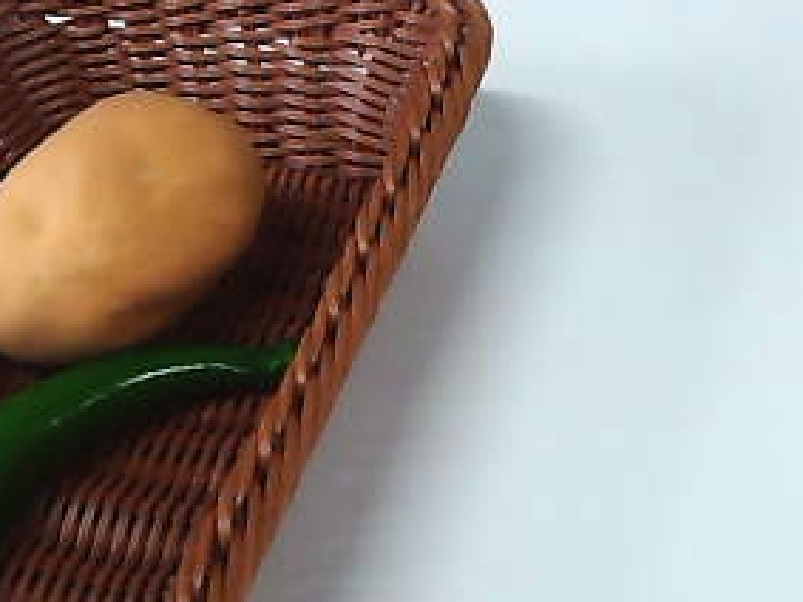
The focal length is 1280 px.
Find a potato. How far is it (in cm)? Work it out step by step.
Pixel: (112, 220)
Edges: (28, 153), (186, 311)
Size in the image = sqrt((186 - 28)**2 + (311 - 153)**2) = 223 px
Actual size ~ 5.8 cm
Depth = focal length * actual size / size in the image = 1280 * 5.8 / 223 = 33.3 cm
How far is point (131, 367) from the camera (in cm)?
34.4
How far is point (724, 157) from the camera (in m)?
0.41
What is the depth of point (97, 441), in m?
0.35
